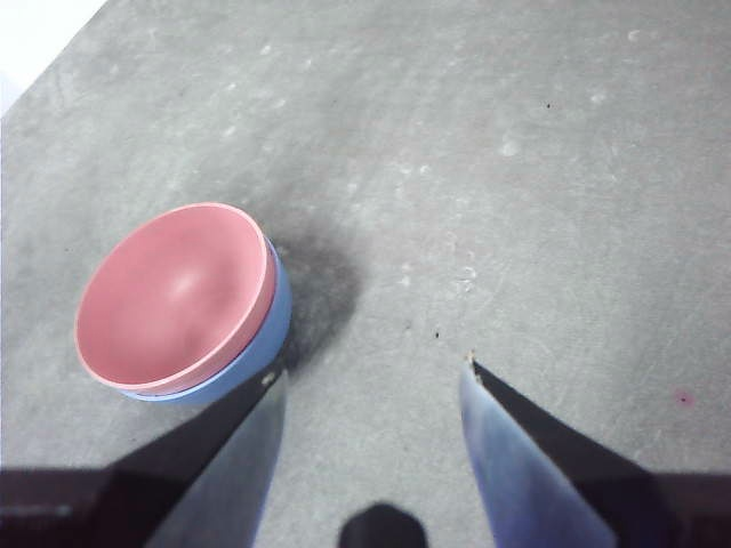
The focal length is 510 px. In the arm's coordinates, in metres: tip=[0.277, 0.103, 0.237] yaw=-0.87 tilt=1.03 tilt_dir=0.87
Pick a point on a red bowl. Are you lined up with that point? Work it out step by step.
Red bowl: at (176, 301)
Going straight down, the gripper lands at: (469, 533)
Offset right in the image ~ -0.220 m
Offset up in the image ~ 0.174 m
Image right, in the arm's axes = (cos(yaw), sin(yaw)) = (cos(-0.87), sin(-0.87)) = (0.645, -0.764)
Image up, in the arm's axes = (-sin(yaw), cos(yaw)) = (0.764, 0.645)
Move = offset right * image right + offset up * image up = -0.220 * (0.645, -0.764) + 0.174 * (0.764, 0.645) = (-0.009, 0.280) m
Goal = tip + move = (0.277, 0.103) + (-0.009, 0.280) = (0.268, 0.383) m
Length of the move = sqrt((-0.009)**2 + 0.280**2) = 0.280 m
Lined up (within 0.02 m)? 0.280 >= 0.02, so no
